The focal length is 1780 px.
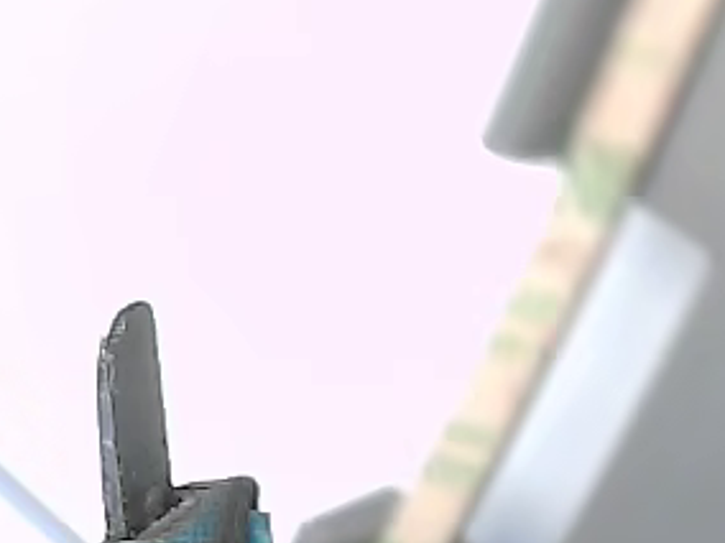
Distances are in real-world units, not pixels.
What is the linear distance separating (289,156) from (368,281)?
0.103 ft

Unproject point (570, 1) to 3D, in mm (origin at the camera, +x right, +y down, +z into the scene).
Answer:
(31, -41, 264)

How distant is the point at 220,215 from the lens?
38.1 centimetres

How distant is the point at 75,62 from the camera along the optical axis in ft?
1.300

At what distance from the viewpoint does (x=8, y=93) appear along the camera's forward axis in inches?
16.07

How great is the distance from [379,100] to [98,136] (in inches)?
2.93

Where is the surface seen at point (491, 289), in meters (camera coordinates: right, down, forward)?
(0.025, 0.004, 0.348)

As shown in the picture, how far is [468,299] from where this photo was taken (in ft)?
1.154

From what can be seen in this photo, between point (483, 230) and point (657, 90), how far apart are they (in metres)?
0.079

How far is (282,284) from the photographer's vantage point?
0.376 m

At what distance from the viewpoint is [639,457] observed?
293 mm

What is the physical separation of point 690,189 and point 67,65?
172 mm

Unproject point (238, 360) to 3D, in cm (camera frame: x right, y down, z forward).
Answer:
(-2.7, 2.0, 38.4)

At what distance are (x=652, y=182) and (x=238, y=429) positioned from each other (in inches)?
5.43

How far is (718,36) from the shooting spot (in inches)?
10.66

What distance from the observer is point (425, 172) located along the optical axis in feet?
1.160

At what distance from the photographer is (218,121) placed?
0.378 m

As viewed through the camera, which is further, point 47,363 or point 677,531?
point 47,363

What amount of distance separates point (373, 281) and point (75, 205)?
0.080m
